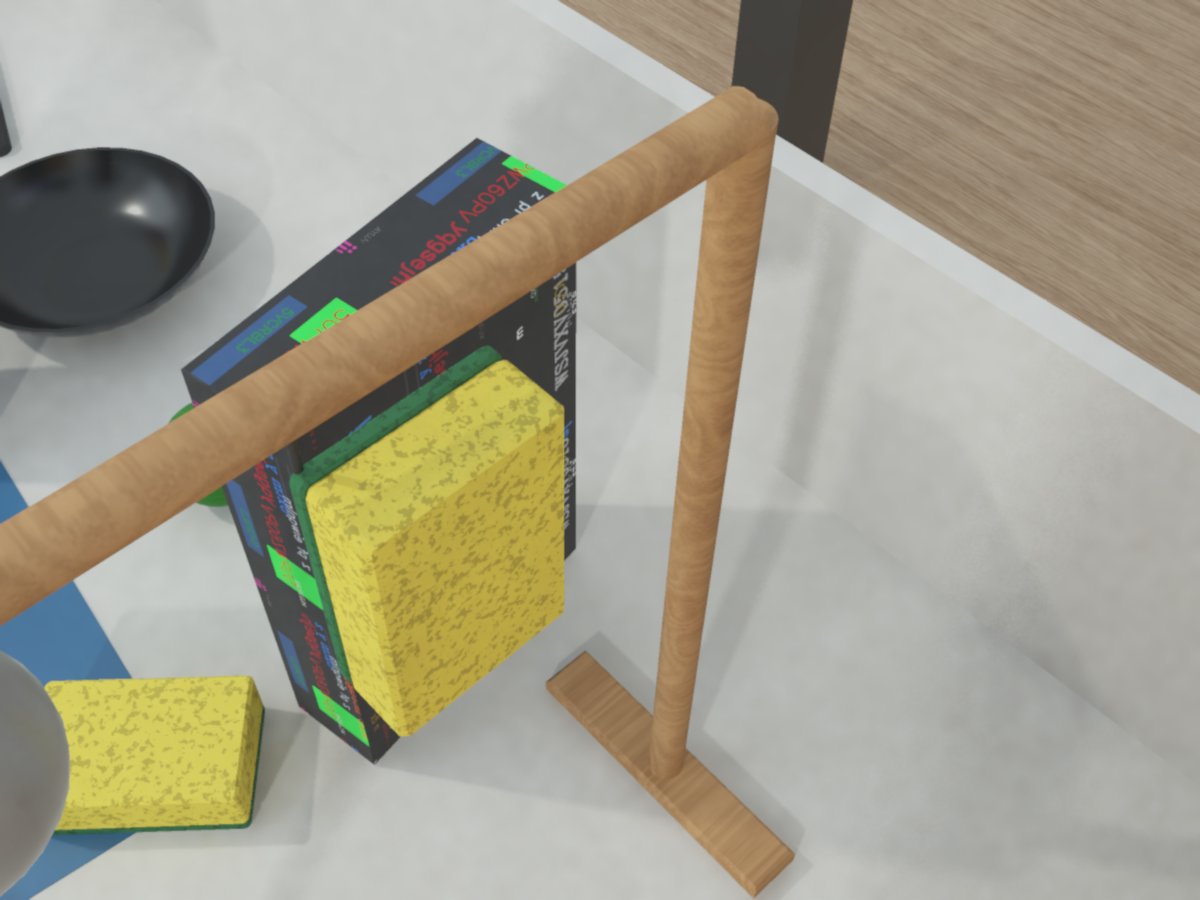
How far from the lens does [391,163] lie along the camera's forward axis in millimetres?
1005

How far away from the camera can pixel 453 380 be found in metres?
0.35

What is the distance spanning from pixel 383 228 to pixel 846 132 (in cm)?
160.9

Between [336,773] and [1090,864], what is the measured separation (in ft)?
1.31

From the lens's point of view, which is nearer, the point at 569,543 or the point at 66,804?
the point at 66,804

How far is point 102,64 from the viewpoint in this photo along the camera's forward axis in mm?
1098

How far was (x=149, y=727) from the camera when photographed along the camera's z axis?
70.0cm

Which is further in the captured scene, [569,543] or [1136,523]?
[569,543]

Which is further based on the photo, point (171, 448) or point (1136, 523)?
point (1136, 523)

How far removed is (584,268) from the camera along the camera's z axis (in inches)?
35.00

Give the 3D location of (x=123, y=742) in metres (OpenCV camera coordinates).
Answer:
(-0.245, 0.150, 0.694)

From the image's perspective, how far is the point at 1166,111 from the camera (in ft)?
6.91

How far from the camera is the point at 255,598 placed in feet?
2.60

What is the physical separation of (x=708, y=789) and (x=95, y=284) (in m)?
0.55

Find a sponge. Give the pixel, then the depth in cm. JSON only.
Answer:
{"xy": [439, 536], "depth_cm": 34.3}

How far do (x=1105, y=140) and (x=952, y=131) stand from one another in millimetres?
232

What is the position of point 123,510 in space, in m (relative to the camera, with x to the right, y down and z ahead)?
(-0.102, 0.013, 0.290)

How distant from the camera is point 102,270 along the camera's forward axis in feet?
3.12
